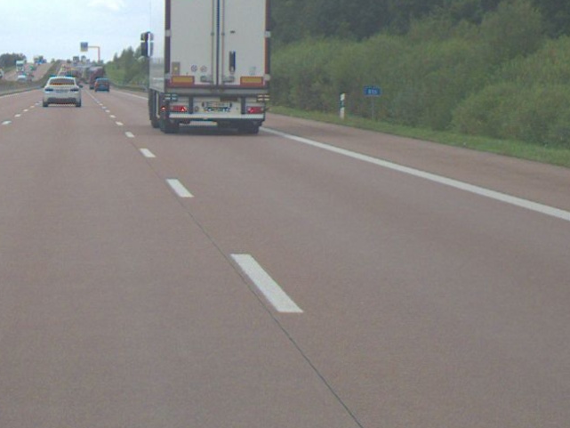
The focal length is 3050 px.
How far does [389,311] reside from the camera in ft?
64.8

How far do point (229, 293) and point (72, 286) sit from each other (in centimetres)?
122

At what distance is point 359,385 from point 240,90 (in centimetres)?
5884

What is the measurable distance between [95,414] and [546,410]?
2087 mm

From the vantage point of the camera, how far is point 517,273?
933 inches

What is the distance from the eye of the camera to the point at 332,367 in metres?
16.1

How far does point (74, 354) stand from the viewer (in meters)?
16.5

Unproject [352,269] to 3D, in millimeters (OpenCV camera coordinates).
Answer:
(528, 426, 23900)

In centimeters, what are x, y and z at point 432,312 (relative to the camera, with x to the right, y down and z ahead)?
(95, 63, 1975)

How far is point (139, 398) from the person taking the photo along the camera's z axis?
1441 centimetres

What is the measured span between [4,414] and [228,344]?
3732mm

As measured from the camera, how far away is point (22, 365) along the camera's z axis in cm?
1583

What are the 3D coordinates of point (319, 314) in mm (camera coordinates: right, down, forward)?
(217, 631, 19348)

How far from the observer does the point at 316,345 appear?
1733cm

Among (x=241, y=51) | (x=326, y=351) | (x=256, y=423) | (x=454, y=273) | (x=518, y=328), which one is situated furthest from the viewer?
(x=241, y=51)

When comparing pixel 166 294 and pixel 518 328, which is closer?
pixel 518 328

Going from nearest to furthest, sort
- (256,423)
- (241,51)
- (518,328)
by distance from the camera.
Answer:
(256,423), (518,328), (241,51)

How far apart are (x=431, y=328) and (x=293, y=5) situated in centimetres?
5522

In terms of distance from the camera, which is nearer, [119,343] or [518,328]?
[119,343]

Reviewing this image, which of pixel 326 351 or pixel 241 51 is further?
pixel 241 51

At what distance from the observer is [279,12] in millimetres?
73823

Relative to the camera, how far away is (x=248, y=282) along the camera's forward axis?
2227 centimetres

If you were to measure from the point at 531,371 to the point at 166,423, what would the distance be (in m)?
3.01
